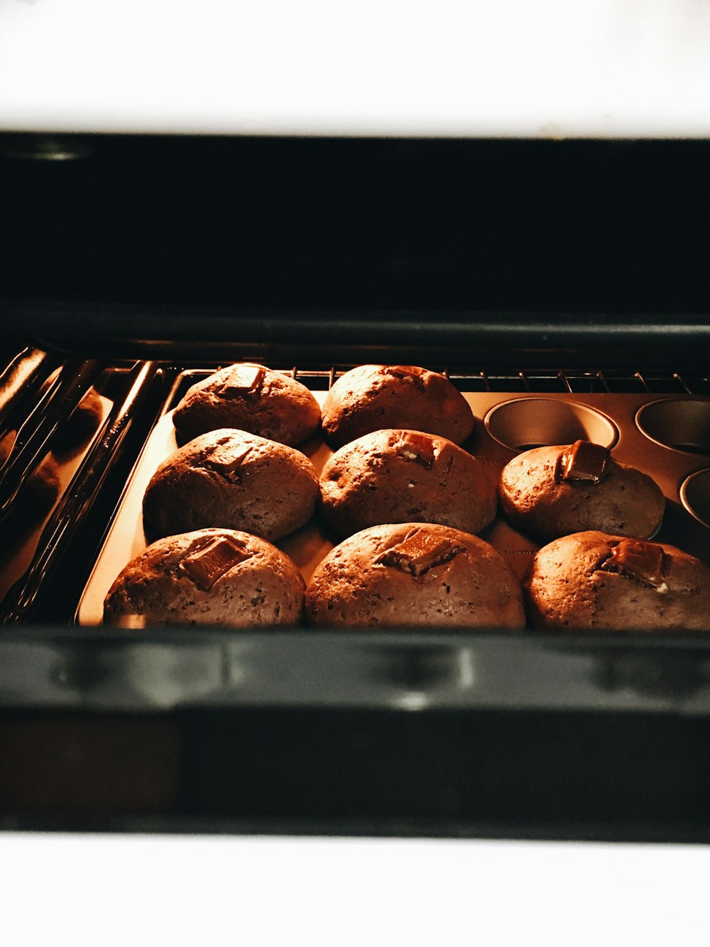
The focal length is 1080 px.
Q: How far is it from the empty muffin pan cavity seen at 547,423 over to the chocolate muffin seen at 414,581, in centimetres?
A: 16.6 centimetres
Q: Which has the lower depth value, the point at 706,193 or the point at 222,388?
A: The point at 706,193
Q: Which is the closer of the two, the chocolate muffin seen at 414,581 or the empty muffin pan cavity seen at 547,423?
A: The chocolate muffin
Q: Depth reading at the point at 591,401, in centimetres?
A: 55.8 centimetres
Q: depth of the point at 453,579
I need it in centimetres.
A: 42.7 centimetres
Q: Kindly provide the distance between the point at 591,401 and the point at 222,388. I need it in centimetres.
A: 18.9 centimetres
